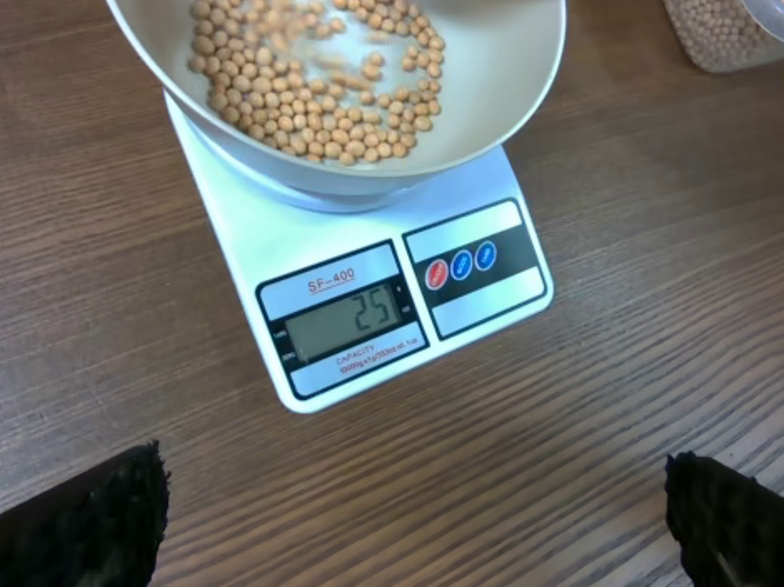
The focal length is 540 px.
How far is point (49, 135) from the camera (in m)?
0.242
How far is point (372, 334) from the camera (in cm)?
25.4
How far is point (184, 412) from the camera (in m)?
0.238
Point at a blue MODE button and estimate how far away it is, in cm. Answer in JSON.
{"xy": [486, 252], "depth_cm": 27.7}
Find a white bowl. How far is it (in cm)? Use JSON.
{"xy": [501, 22], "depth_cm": 24.2}
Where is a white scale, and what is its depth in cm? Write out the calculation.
Location: (379, 285)
Opposite edges: (226, 260), (504, 154)
Apparent size = √((504 - 226)² + (260 - 154)²) = 298 px
Physical size ≈ 14.9 cm
Distance from the camera = focal length · physical size / apparent size = 540 · 14.9 / 298 = 27.0 cm
